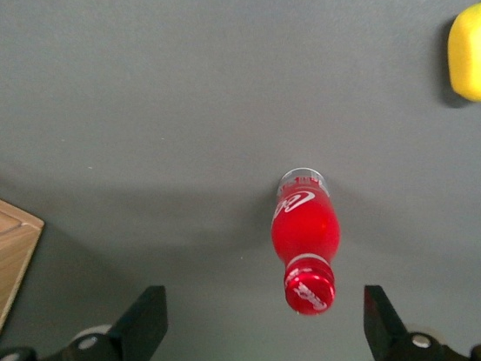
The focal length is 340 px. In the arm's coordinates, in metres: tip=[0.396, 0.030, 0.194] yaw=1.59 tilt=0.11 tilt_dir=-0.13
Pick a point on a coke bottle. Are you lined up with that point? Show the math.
Coke bottle: pixel (302, 229)
Going straight down, the gripper lands at: (270, 226)
Gap right in the picture ≈ 0.021 m
Gap up in the picture ≈ 0.004 m
Picture right, in the arm's axes = (cos(yaw), sin(yaw)) = (cos(1.59), sin(1.59)) = (-0.019, 1.000)
Picture up, in the arm's axes = (-sin(yaw), cos(yaw)) = (-1.000, -0.019)
Move = gap right × picture right + gap up × picture up = 0.021 × (-0.019, 1.000) + 0.004 × (-1.000, -0.019) = (-0.004, 0.021) m
New position = tip + move = (0.396, 0.030) + (-0.004, 0.021) = (0.392, 0.051) m
Length of the move = √((-0.004)² + 0.021²) = 0.021 m
Lined up (within 0.02 m)? 0.021 ≥ 0.02, so no
